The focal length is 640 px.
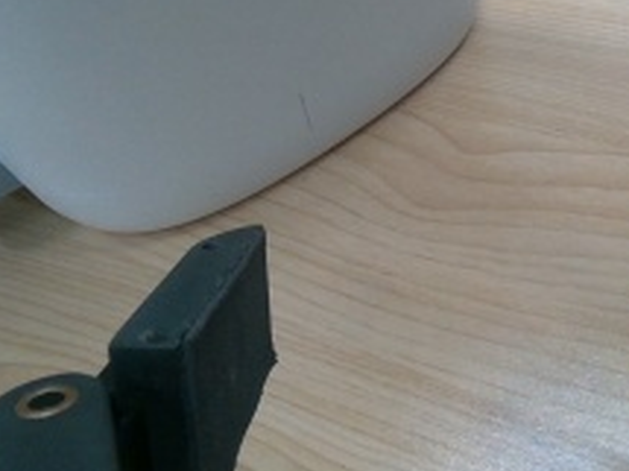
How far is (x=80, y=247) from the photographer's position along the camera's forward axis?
20.7 centimetres

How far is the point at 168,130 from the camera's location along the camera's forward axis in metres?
0.172

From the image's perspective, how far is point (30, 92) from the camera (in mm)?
159

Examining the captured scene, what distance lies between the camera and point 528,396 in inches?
5.32

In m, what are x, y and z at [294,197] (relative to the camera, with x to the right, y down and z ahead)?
(-0.005, -0.012, 0.196)

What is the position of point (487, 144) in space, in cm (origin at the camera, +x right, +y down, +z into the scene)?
(5.3, -2.8, 18.8)

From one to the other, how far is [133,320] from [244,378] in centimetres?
2.0

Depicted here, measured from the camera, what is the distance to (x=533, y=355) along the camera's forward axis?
141 millimetres

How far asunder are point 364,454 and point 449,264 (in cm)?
5.4

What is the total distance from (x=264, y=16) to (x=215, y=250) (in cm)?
8.8

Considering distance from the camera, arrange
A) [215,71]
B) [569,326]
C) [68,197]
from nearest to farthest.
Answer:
[569,326] < [215,71] < [68,197]

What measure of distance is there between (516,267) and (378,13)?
8.4 centimetres

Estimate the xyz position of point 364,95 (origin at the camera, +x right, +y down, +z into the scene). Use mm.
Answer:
(16, -43, 196)

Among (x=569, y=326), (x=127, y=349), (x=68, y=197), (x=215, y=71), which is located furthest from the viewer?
(x=68, y=197)

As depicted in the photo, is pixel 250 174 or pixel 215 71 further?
pixel 250 174

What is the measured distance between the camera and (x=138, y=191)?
184 mm

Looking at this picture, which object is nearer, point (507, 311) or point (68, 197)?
point (507, 311)

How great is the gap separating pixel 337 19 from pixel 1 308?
0.129 metres

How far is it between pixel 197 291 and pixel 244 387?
0.017 m

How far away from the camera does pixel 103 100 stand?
0.533 ft

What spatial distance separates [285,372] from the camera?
15.7 cm

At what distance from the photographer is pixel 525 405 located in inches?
5.28

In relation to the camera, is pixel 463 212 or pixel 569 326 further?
pixel 463 212
